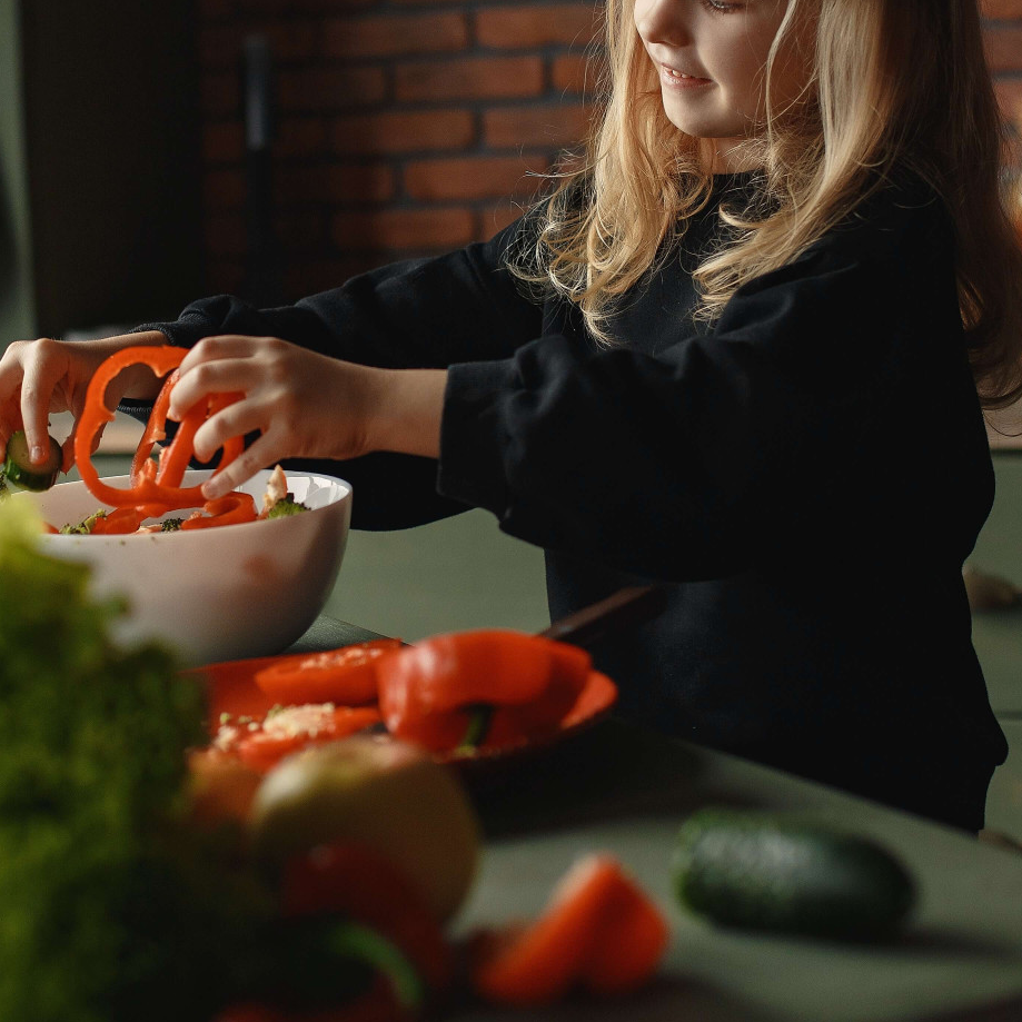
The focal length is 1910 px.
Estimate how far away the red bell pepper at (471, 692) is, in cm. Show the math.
Edge pixels: (378, 700), (591, 672)
Physical span ≈ 10.1 cm
Span in the image = √((591 − 378)² + (700 − 672)²) = 215 px
Distance from the camera = focal length × physical span / span in the image = 1910 × 10.1 / 215 = 89.7 cm
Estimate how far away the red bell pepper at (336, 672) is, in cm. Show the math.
Edge pixels: (253, 679), (400, 648)
Physical span ≈ 7.9 cm
Span in the image = √((400 − 253)² + (679 − 648)²) = 150 px
Distance from the camera = focal length × physical span / span in the image = 1910 × 7.9 / 150 = 100.6 cm
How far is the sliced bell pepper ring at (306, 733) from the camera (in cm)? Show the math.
Edge pixels: (241, 761), (373, 707)
Physical span ≈ 6.8 cm
Span in the image = √((373 − 241)² + (761 − 707)²) = 143 px
Distance from the camera = focal length × physical span / span in the image = 1910 × 6.8 / 143 = 90.8 cm
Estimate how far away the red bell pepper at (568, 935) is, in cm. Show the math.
Edge pixels: (487, 999), (637, 884)
Physical span ≈ 6.5 cm
Span in the image = √((637 − 487)² + (999 − 884)²) = 189 px
Distance from the camera = focal length × physical span / span in the image = 1910 × 6.5 / 189 = 65.7 cm
